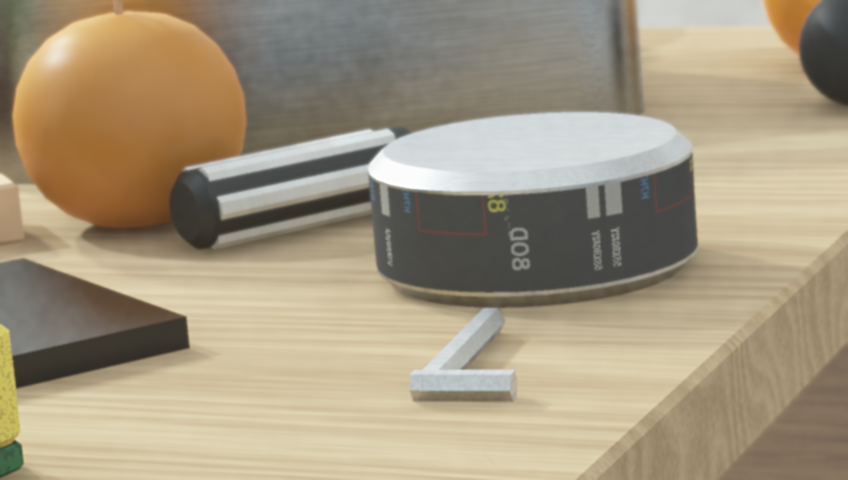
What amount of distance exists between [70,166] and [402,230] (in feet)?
0.44

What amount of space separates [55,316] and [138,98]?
11.7cm

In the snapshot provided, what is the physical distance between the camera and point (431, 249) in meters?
0.69

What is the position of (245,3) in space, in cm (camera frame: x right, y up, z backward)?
(-5.8, 7.7, -89.2)

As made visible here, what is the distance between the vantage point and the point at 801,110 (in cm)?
91.6

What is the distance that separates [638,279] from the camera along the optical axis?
2.263ft

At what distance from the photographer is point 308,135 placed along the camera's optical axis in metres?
0.90

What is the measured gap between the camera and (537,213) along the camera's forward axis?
2.224ft

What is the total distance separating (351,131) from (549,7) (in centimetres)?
7.7

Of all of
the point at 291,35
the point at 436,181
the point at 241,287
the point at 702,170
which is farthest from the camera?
the point at 291,35

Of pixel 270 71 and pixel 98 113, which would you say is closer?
pixel 98 113

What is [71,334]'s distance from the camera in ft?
2.18

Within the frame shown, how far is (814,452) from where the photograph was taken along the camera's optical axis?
3404 millimetres

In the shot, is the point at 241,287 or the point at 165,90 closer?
the point at 241,287

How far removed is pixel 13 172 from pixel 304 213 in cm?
15.1

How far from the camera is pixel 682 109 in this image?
93.5 centimetres

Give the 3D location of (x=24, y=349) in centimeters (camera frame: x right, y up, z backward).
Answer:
(-9.5, -2.6, -65.3)

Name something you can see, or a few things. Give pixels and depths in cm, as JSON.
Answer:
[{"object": "screwdriver", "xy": [277, 190], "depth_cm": 77.7}, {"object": "can", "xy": [534, 209], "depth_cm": 67.8}]
